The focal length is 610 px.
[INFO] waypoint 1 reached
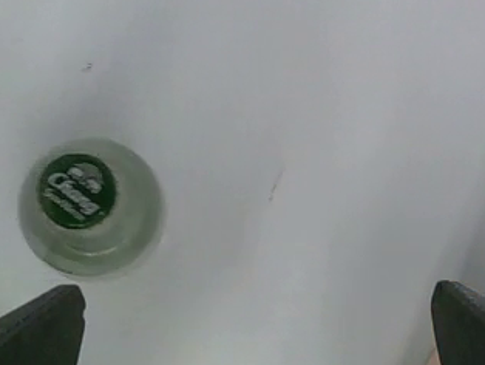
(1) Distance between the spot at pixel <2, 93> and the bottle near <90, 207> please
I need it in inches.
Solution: 7.8
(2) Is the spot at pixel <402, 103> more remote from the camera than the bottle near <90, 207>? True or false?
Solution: true
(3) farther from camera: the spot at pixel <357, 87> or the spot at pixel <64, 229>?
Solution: spot at pixel <357, 87>
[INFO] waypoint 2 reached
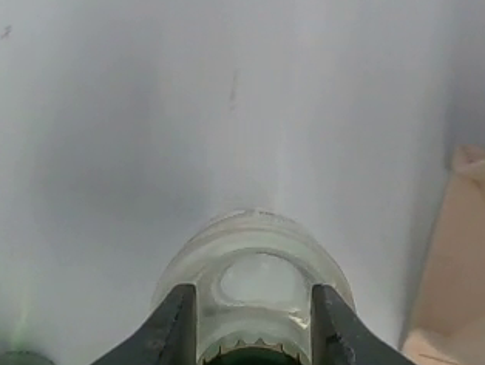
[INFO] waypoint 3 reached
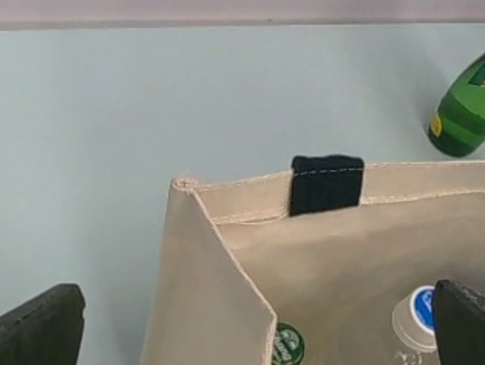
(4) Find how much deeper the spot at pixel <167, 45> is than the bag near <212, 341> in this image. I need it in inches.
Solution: 16.2
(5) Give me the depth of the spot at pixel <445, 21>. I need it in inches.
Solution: 34.9
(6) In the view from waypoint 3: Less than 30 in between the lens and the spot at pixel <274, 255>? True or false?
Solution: true
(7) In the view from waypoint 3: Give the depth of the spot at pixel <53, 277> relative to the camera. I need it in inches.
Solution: 19.3
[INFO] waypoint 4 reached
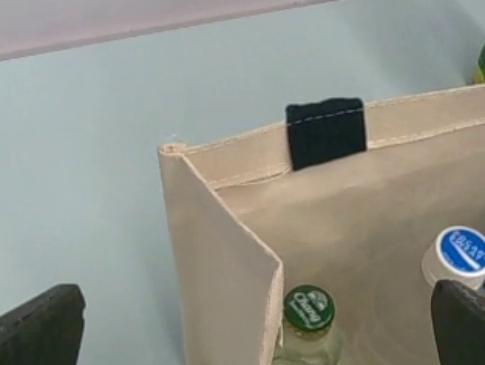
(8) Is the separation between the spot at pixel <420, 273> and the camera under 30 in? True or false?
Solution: true
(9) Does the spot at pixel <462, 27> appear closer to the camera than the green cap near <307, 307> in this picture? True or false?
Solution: false
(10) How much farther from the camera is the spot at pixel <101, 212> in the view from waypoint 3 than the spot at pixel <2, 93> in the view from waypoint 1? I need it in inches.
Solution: 6.4
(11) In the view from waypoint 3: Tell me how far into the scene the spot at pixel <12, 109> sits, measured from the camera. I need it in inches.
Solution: 23.2
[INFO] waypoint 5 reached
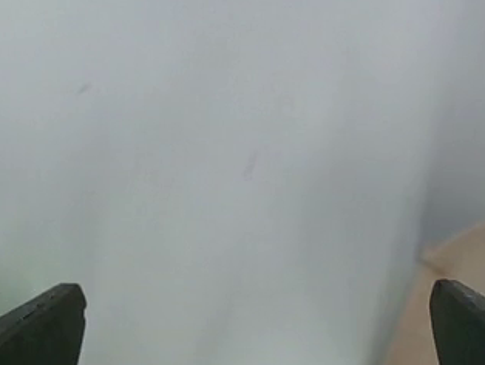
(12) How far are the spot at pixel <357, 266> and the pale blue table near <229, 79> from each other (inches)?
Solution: 7.0
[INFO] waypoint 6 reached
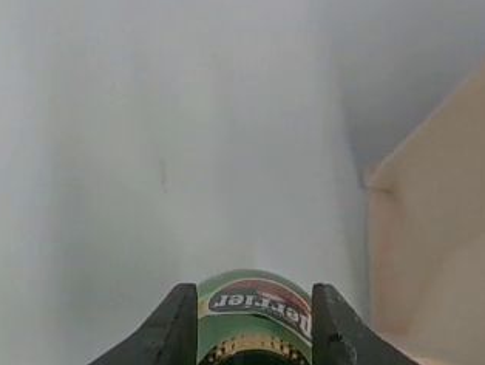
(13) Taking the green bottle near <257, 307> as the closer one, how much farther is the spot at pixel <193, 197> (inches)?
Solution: 12.5
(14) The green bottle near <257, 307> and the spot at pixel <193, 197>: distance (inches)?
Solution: 12.6
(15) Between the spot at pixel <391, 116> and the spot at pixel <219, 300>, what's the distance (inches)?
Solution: 14.5
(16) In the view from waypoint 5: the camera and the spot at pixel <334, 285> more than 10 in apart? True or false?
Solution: true
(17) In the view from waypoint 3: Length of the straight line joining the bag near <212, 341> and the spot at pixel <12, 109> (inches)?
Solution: 15.6
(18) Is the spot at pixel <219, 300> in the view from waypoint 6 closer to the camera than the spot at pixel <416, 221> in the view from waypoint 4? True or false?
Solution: true
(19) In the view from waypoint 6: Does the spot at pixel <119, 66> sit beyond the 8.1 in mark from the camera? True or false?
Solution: true
